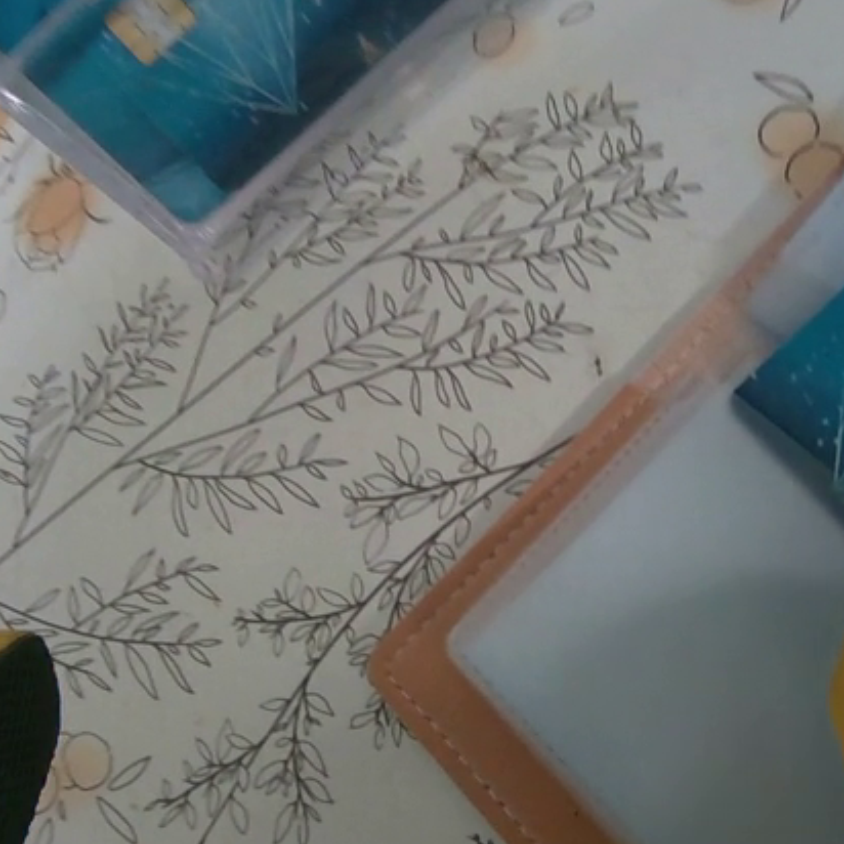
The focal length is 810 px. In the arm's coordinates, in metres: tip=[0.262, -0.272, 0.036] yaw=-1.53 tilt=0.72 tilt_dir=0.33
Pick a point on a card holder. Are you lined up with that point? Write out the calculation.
Card holder: pixel (593, 756)
Where the gripper would land if lowered vertically: (488, 643)
Gap right in the image ≈ 0.014 m
Gap up in the image ≈ -0.016 m
Image right, in the arm's axes = (cos(yaw), sin(yaw)) = (cos(-1.53), sin(-1.53)) = (0.041, -0.999)
Image up, in the arm's axes = (-sin(yaw), cos(yaw)) = (0.999, 0.041)
Move = gap right * image right + gap up * image up = 0.014 * (0.041, -0.999) + (-0.016) * (0.999, 0.041) = (-0.015, -0.015) m
Target = tip + move = (0.262, -0.272) + (-0.015, -0.015) = (0.247, -0.287) m
Length of the move = sqrt((-0.015)^2 + (-0.015)^2) = 0.021 m
Lined up (within 0.02 m)? 0.021 >= 0.02, so no
